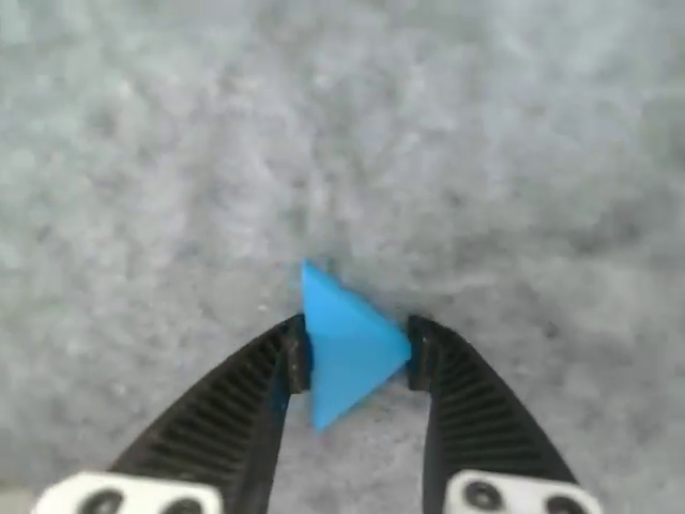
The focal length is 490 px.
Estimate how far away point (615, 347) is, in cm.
12.3
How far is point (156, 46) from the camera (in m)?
0.100
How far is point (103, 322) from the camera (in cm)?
13.2
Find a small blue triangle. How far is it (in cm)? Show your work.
Pixel: (339, 322)
Edges: (311, 345), (406, 336)
Size in the image = sqrt((406 - 311)^2 + (345 - 336)^2) = 95 px
True size ≈ 2.4 cm
Distance = focal length * true size / size in the image = 490 * 2.4 / 95 = 12.4 cm
